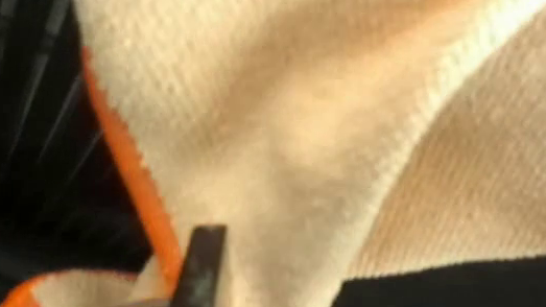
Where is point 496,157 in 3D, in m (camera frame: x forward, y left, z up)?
(0.160, -0.047, -0.001)

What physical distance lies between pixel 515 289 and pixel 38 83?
0.16 metres

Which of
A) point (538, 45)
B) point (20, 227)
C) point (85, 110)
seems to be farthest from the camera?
point (20, 227)

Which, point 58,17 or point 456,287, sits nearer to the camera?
point 58,17

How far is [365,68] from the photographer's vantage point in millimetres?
138

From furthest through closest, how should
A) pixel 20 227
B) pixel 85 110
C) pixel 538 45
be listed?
pixel 20 227
pixel 85 110
pixel 538 45

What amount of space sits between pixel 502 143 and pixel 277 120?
0.05 metres

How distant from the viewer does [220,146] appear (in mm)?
155

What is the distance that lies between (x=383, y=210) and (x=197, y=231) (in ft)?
0.15

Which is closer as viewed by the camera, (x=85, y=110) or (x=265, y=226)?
(x=265, y=226)

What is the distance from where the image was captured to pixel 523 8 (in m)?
0.12

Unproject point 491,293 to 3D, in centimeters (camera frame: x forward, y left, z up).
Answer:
(25.9, -7.4, -4.8)

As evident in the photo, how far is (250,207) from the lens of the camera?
155 millimetres

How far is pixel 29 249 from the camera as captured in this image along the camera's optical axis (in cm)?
22.5

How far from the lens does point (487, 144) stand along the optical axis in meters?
0.16

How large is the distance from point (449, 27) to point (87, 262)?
14.9 cm

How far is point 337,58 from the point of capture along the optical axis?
14.1cm

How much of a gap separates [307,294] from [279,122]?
3.6 centimetres

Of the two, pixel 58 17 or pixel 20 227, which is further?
pixel 20 227

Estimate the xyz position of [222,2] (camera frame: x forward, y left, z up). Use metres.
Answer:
(0.136, 0.009, 0.027)

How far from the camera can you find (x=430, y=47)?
0.13m

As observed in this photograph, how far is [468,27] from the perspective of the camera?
12.7 cm

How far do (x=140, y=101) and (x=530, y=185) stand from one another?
8.4 centimetres
